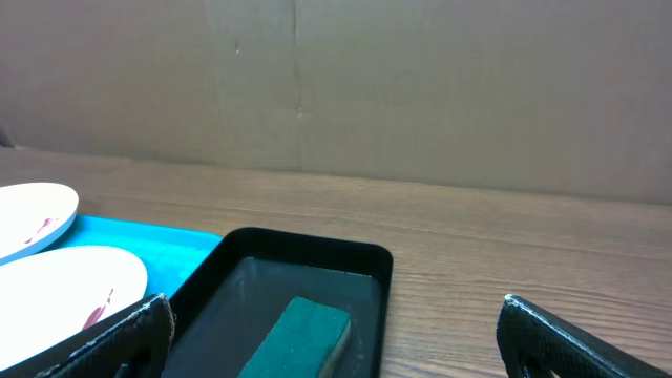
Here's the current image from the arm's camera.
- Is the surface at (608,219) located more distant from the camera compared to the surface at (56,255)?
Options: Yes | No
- Yes
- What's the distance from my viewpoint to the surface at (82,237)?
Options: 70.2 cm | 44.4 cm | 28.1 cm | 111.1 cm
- 44.4 cm
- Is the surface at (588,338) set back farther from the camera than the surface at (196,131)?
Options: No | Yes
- No
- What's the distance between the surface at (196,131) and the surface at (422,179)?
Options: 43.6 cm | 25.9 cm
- 43.6 cm
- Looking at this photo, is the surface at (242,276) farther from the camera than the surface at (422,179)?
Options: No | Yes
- No
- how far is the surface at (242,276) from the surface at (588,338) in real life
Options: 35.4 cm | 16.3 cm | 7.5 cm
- 35.4 cm
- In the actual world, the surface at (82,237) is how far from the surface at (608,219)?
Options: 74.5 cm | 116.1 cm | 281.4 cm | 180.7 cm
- 74.5 cm
